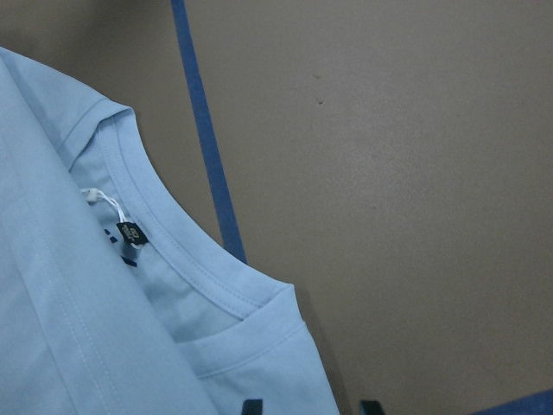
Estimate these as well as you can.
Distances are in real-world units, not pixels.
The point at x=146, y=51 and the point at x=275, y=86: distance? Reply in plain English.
The straight-line distance between the point at x=146, y=51 and the point at x=275, y=86 is 10 cm.

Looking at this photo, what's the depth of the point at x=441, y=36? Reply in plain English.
The camera depth at the point at x=441, y=36 is 26 cm.

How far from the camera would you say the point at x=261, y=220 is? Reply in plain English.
The camera depth at the point at x=261, y=220 is 22 cm.

